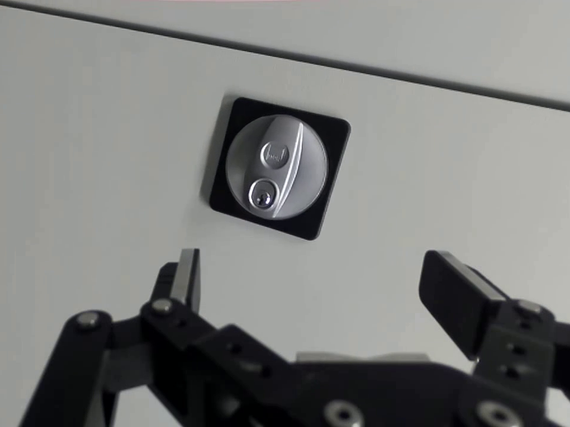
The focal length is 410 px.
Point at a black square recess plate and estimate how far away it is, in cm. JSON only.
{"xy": [301, 226], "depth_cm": 29.1}
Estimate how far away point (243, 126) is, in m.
0.30
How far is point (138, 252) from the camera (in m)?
0.34
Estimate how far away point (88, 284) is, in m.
0.36
